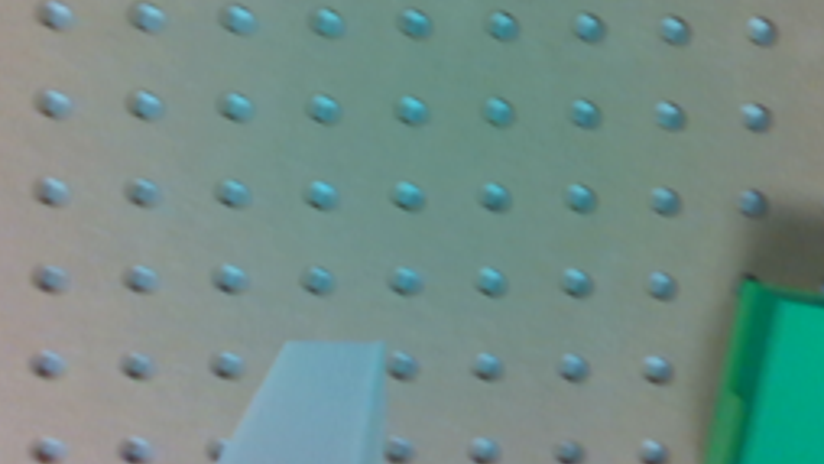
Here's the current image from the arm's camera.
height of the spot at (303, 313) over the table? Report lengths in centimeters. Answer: about 0.0 cm
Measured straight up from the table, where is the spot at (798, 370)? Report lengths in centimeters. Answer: about 3.0 cm
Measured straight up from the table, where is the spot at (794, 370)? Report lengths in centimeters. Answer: about 3.0 cm
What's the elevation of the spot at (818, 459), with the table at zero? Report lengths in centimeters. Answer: about 3.0 cm
